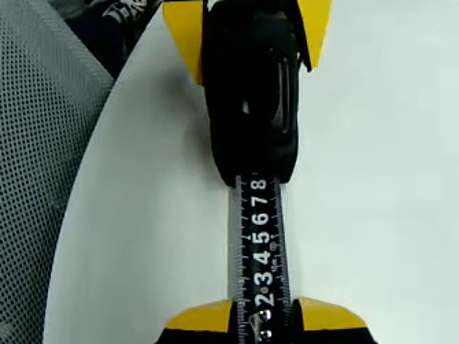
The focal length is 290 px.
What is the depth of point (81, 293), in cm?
12.4
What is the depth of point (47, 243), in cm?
15.8
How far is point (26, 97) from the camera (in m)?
0.158
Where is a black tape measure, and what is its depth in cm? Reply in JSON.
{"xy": [265, 302], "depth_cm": 11.0}
